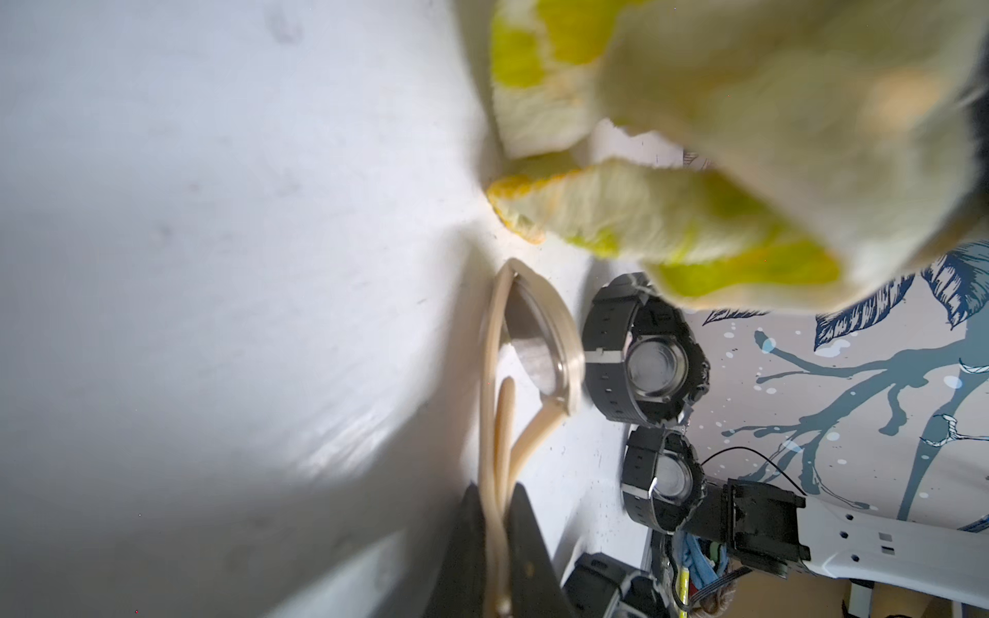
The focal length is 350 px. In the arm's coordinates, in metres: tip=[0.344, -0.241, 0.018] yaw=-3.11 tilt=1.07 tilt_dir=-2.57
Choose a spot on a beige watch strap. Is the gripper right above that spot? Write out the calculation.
Beige watch strap: pixel (505, 423)
Going straight down, the gripper lands at: (461, 487)
Offset right in the image ~ -0.004 m
Offset up in the image ~ 0.022 m
Image right, in the arm's axes = (cos(yaw), sin(yaw)) = (cos(-3.11), sin(-3.11)) = (-1.000, -0.032)
Image up, in the arm's axes = (-sin(yaw), cos(yaw)) = (0.032, -1.000)
Move = offset right * image right + offset up * image up = -0.004 * (-1.000, -0.032) + 0.022 * (0.032, -1.000) = (0.005, -0.022) m
Target = tip + move = (0.344, -0.241) + (0.005, -0.022) = (0.349, -0.263) m
Distance to move = sqrt(0.005**2 + (-0.022)**2) = 0.023 m
Lined up (within 0.02 m)? 0.023 >= 0.02, so no
